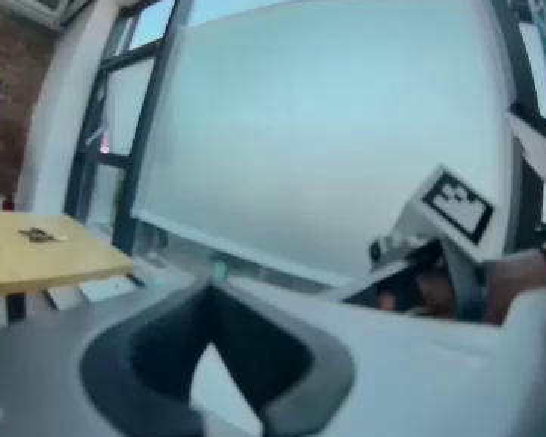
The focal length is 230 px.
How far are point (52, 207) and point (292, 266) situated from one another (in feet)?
6.539

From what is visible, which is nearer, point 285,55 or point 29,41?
point 285,55

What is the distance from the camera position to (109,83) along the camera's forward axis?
1.470 meters

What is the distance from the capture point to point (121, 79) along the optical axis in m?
1.426

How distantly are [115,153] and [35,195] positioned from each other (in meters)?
0.911

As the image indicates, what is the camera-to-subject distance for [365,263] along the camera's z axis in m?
0.887

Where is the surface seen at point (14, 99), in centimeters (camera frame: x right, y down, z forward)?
(-290.6, -123.7, 128.1)

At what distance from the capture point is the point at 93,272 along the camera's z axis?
0.522 m

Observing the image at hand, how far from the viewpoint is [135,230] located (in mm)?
1249

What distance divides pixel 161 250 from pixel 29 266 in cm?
97.8

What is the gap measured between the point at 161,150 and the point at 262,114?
0.660m

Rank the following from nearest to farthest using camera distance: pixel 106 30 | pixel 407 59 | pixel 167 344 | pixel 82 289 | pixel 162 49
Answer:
pixel 167 344
pixel 407 59
pixel 82 289
pixel 162 49
pixel 106 30

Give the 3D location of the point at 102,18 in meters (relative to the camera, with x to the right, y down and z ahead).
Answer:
(-1.493, -1.818, 1.177)

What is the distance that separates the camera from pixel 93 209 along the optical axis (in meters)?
1.717

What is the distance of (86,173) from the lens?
5.202 feet

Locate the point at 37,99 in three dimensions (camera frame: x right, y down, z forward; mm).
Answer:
(-2804, -1337, 1539)

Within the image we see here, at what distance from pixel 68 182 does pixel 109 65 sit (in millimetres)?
1135

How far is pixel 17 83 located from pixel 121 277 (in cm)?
273.5

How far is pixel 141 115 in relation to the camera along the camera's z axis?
3.634 ft

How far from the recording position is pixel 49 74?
4.778 feet

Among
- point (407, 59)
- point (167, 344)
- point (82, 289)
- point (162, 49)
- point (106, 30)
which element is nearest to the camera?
point (167, 344)

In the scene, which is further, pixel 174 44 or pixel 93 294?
pixel 174 44
